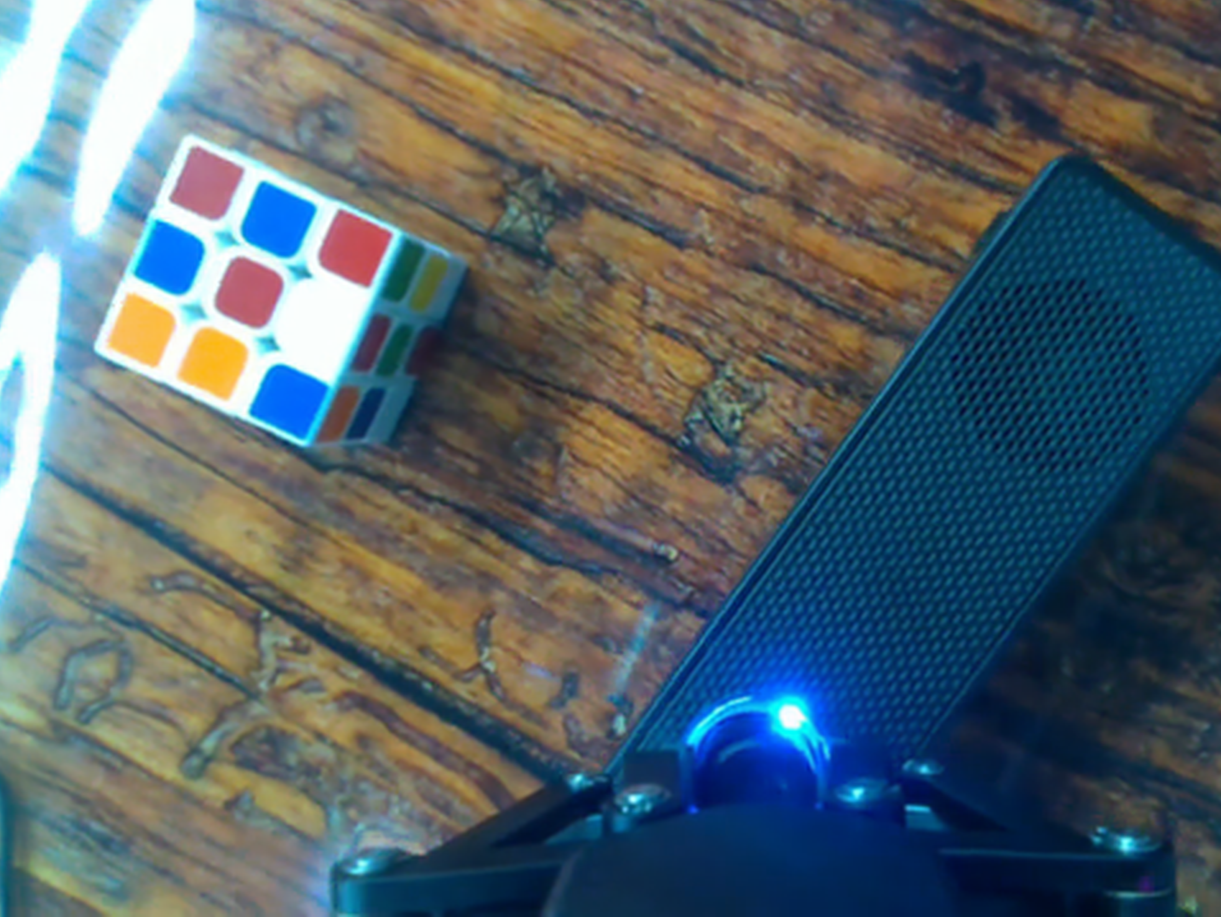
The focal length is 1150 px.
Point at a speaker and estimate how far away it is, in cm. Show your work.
Location: (1086, 328)
Endpoints: (840, 444), (1041, 594)
Span in the image = sqrt((1041 - 840)^2 + (594 - 444)^2) = 251 px
Real span ≈ 5.8 cm
Depth = focal length * real span / span in the image = 1150 * 5.8 / 251 = 26.6 cm
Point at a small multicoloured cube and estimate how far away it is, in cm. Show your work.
Location: (282, 300)
Endpoints: (231, 415), (327, 200)
Span in the image = sqrt((327 - 231)^2 + (415 - 200)^2) = 235 px
Real span ≈ 5.5 cm
Depth = focal length * real span / span in the image = 1150 * 5.5 / 235 = 26.9 cm
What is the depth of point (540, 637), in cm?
32.8
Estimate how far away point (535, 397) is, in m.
0.325
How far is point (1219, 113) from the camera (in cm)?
31.9
